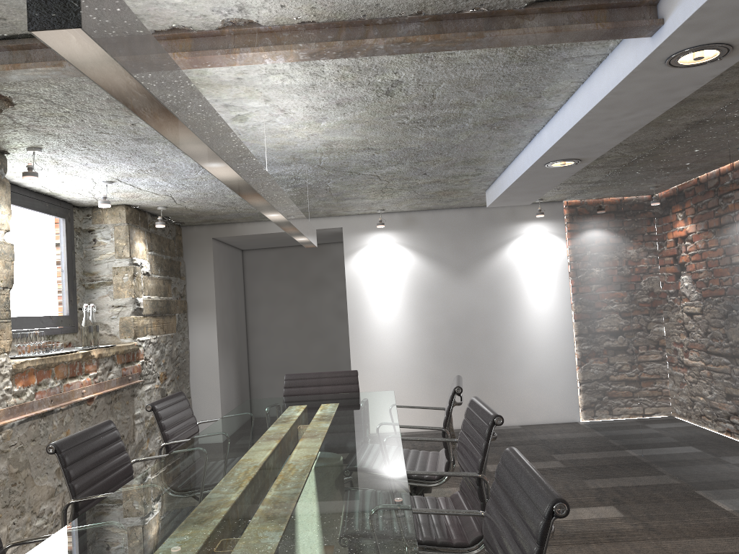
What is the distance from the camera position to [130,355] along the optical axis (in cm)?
478

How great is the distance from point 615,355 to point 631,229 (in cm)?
110

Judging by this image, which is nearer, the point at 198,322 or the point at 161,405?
the point at 161,405

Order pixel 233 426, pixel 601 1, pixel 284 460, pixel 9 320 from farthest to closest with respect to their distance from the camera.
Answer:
pixel 9 320 > pixel 233 426 > pixel 284 460 > pixel 601 1

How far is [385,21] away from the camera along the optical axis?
2054 millimetres

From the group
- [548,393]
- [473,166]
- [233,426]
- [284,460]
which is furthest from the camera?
[548,393]

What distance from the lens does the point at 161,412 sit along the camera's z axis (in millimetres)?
3110

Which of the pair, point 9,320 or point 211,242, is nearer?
point 9,320

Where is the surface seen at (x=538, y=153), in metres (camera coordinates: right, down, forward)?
(0.96, -0.70, 3.64)

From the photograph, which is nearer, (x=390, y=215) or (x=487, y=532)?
(x=487, y=532)

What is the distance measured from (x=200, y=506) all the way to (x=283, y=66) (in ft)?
5.11

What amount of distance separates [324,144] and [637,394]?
298 centimetres

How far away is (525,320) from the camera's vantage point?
623 centimetres

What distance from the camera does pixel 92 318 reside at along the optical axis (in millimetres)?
4370

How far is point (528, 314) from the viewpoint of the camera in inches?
245

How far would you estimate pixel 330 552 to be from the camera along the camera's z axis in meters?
1.38

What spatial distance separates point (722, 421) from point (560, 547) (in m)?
1.22

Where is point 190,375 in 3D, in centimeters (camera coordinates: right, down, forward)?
(-175, 96, 626)

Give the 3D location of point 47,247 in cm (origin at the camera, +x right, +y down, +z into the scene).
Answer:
(-225, -20, 447)

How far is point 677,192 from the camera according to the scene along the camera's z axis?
12.8ft

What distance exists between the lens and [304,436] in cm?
267

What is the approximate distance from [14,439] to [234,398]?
3.65 m

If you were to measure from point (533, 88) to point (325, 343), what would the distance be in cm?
521
